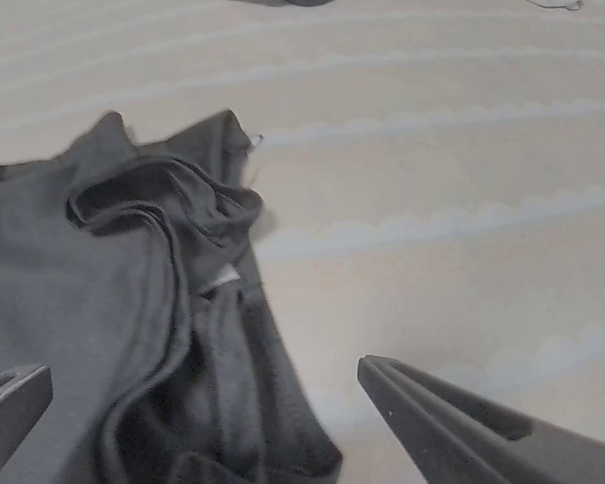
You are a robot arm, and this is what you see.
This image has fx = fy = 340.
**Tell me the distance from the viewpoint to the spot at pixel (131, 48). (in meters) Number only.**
0.27

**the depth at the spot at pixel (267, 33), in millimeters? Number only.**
274

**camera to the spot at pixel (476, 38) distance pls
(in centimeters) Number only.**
28

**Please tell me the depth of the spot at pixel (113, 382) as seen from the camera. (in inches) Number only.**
4

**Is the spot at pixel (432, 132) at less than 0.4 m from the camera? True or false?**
True.

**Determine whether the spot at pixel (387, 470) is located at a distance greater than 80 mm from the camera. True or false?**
True.

